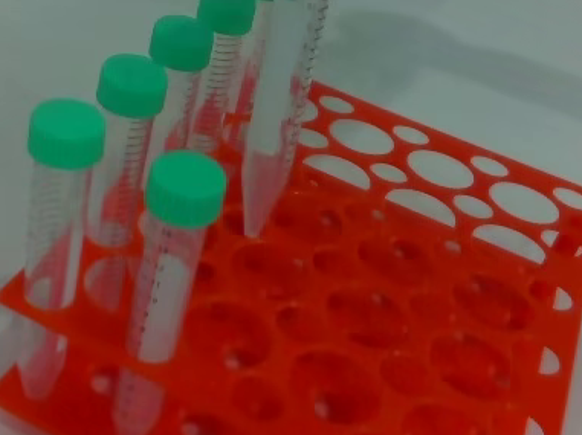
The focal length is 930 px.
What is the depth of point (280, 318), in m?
0.302
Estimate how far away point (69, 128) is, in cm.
24.7
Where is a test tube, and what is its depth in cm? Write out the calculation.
Location: (286, 55)
Edges: (265, 45), (314, 55)
Size in pixels = sqrt((314 - 265)^2 + (55 - 45)^2) = 50 px
Physical size ≈ 1.7 cm
Depth = focal length * physical size / size in pixels = 930 * 1.7 / 50 = 31.6 cm
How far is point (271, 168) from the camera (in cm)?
33.7
